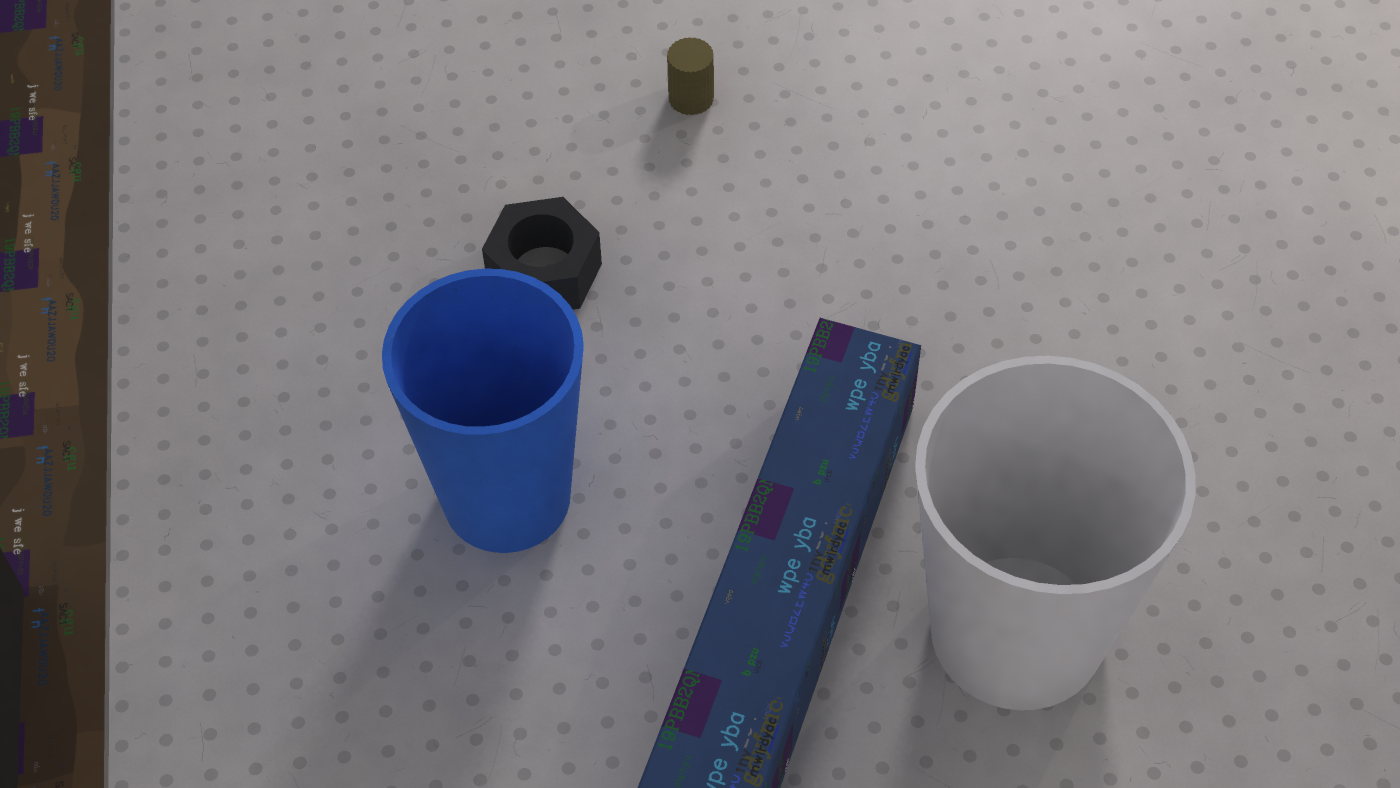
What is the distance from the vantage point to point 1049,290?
2.762 ft

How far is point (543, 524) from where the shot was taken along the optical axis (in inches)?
30.41

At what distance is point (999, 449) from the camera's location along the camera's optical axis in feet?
2.382

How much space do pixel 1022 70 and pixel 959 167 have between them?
58 mm

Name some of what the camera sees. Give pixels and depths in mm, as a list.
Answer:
- cup (1047, 514): 752 mm
- nut (547, 231): 847 mm

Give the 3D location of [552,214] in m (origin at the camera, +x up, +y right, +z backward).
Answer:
(0.068, -0.056, -0.839)

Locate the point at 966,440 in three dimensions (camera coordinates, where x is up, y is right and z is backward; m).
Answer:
(-0.015, 0.085, -0.712)

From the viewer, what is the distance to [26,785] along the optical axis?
175.3cm

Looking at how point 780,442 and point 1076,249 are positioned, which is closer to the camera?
point 780,442

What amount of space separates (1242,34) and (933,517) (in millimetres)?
344

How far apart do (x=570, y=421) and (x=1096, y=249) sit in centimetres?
23.9

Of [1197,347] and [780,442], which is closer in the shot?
[780,442]

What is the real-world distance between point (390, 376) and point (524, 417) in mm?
46

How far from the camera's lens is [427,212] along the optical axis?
34.09 inches

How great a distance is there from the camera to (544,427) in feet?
2.331

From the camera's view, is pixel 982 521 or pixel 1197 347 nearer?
pixel 982 521

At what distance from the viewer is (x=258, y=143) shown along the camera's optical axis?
2.906 ft

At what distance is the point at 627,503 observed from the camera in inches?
31.20
